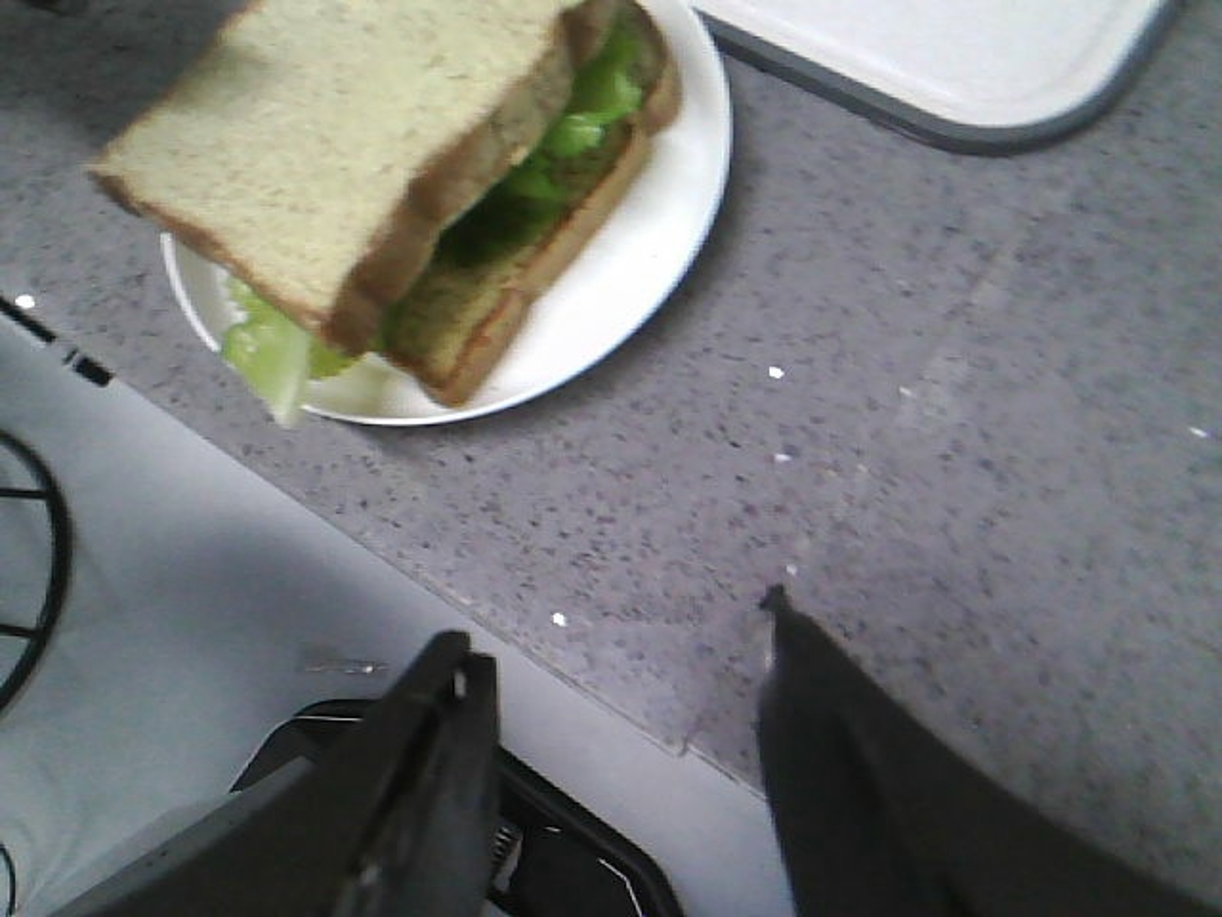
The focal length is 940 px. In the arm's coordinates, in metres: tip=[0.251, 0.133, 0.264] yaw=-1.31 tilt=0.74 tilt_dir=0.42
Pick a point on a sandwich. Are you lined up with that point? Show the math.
Sandwich: at (392, 167)
Going straight down, the gripper lands at: (705, 752)
Offset right in the image ≈ -0.067 m
Offset up in the image ≈ 0.138 m
Image right, in the arm's axes = (cos(yaw), sin(yaw)) = (cos(-1.31), sin(-1.31)) = (0.258, -0.966)
Image up, in the arm's axes = (-sin(yaw), cos(yaw)) = (0.966, 0.258)
Move = offset right × image right + offset up × image up = -0.067 × (0.258, -0.966) + 0.138 × (0.966, 0.258) = (0.116, 0.100) m
New position = tip + move = (0.251, 0.133) + (0.116, 0.100) = (0.367, 0.233) m
Distance to move = √(0.116² + 0.100²) = 0.153 m
Lined up (within 0.02 m)? 0.153 ≥ 0.02, so no
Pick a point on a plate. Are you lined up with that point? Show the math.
Plate: at (642, 249)
Going straight down, the gripper lands at: (705, 752)
Offset right in the image ≈ -0.011 m
Offset up in the image ≈ 0.149 m
Image right, in the arm's axes = (cos(yaw), sin(yaw)) = (cos(-1.31), sin(-1.31)) = (0.258, -0.966)
Image up, in the arm's axes = (-sin(yaw), cos(yaw)) = (0.966, 0.258)
Move = offset right × image right + offset up × image up = -0.011 × (0.258, -0.966) + 0.149 × (0.966, 0.258) = (0.141, 0.049) m
New position = tip + move = (0.251, 0.133) + (0.141, 0.049) = (0.392, 0.182) m
Distance to move = √(0.141² + 0.049²) = 0.149 m
Lined up (within 0.02 m)? 0.149 ≥ 0.02, so no
